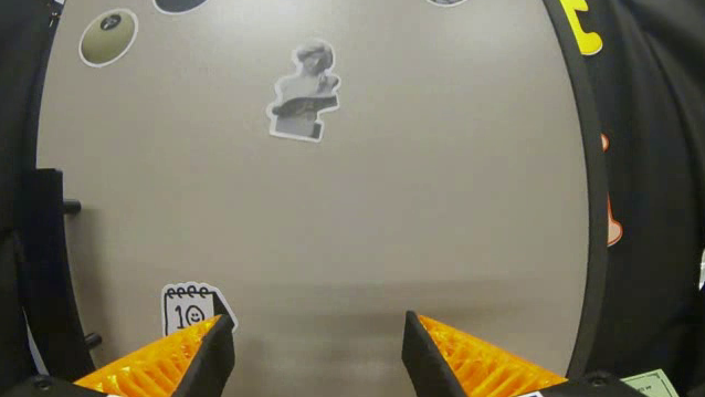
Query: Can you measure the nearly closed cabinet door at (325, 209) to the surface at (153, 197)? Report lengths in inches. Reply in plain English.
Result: The 3D distance between the nearly closed cabinet door at (325, 209) and the surface at (153, 197) comes to 4.0 inches.
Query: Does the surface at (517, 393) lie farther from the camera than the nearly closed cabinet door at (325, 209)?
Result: no
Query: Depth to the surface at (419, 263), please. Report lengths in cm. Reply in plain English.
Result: Measured from the camera, the surface at (419, 263) is 18.8 centimetres away.
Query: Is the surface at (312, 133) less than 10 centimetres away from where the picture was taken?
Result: no
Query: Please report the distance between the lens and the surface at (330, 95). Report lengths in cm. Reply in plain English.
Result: The camera sees the surface at (330, 95) at a depth of 19.0 centimetres.
